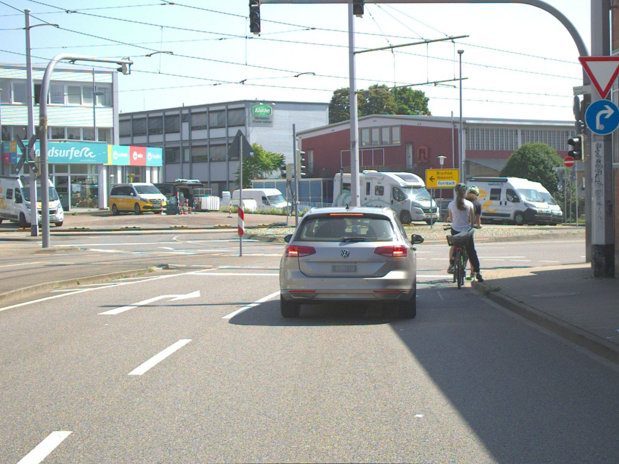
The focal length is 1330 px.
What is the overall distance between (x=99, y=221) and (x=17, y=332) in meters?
53.5

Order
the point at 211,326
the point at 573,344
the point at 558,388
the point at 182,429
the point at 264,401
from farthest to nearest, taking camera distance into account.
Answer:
the point at 211,326, the point at 573,344, the point at 558,388, the point at 264,401, the point at 182,429

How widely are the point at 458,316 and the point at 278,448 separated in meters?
9.73

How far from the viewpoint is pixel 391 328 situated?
16.3 meters

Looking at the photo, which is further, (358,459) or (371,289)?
(371,289)

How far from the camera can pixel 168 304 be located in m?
19.9

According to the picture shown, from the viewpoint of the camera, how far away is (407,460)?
7.88 meters

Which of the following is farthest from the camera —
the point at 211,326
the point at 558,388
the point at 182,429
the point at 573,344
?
the point at 211,326

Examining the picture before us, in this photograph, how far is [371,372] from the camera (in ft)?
39.9

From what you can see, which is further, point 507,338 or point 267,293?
point 267,293

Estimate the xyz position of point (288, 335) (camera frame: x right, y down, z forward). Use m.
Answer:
(-0.24, 1.20, 15.48)

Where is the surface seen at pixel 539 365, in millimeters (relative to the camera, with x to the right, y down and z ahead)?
(2167, 1253, 12474)

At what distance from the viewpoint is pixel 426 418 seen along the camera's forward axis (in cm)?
944

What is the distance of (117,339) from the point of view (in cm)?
1494

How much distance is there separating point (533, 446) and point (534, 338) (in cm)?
666

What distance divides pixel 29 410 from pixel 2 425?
67cm

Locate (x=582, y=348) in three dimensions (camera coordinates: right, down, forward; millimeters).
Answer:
(2905, 1231, 14090)

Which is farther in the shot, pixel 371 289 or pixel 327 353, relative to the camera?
pixel 371 289

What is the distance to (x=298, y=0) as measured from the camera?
3360 centimetres

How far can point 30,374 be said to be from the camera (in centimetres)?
1188

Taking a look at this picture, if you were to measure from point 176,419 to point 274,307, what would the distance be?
9.98 meters

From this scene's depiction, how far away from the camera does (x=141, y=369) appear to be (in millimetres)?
12251

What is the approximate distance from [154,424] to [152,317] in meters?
8.65
